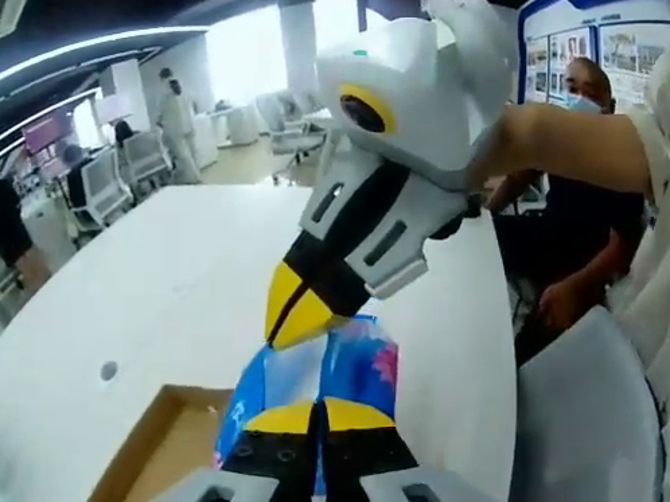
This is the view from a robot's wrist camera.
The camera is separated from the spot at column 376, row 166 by 14.7 cm.
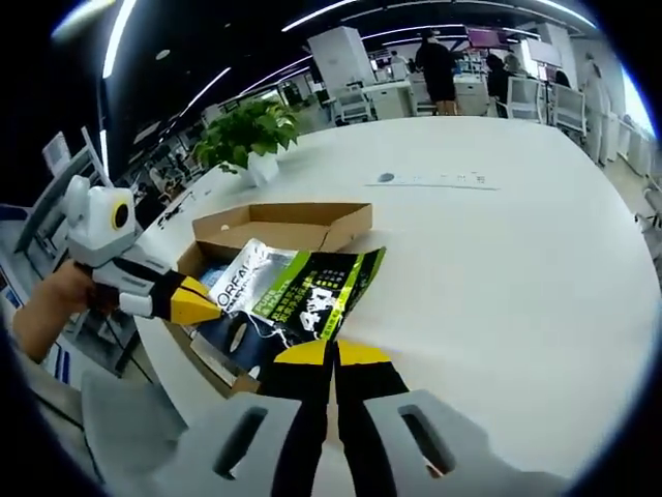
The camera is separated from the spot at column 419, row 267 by 27.2 cm.
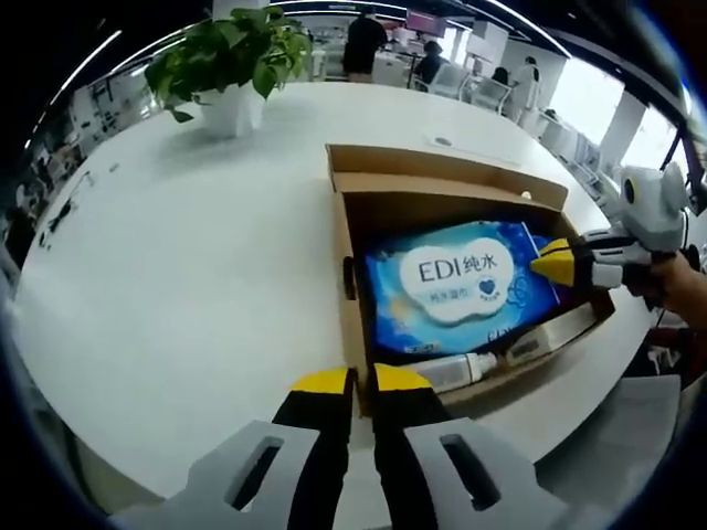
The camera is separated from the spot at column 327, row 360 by 18.6 cm.
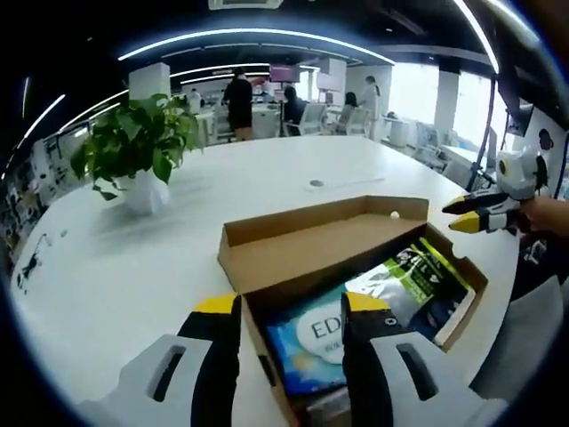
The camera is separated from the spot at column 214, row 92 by 493.8 cm.
